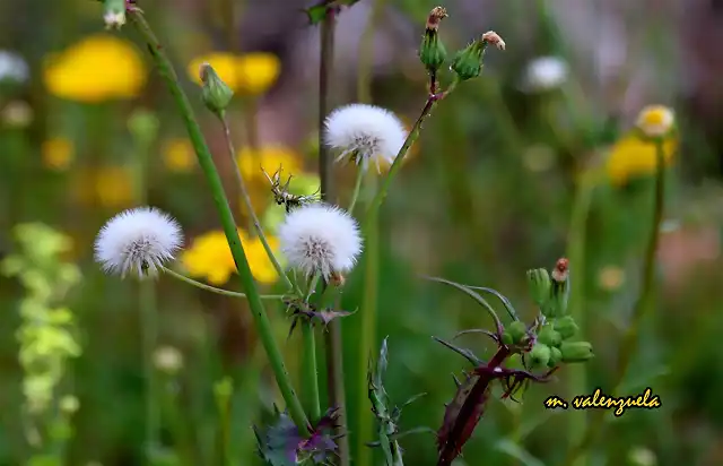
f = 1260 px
- Euclidean distance the flower bud at <433, 42> to the spot at pixel <52, 364>: 25.5 cm
- depth reading for the dandelion seed at <138, 242>: 38.2 cm
- the dandelion stalk at <329, 197> depth estimate: 45.2 cm
- farther from viewpoint the spot at pixel <52, 364> vs the spot at pixel <558, 348>: the spot at pixel <52, 364>
- nearer of the cluster of green buds at <554, 320> and the spot at pixel <41, 394>: the cluster of green buds at <554, 320>
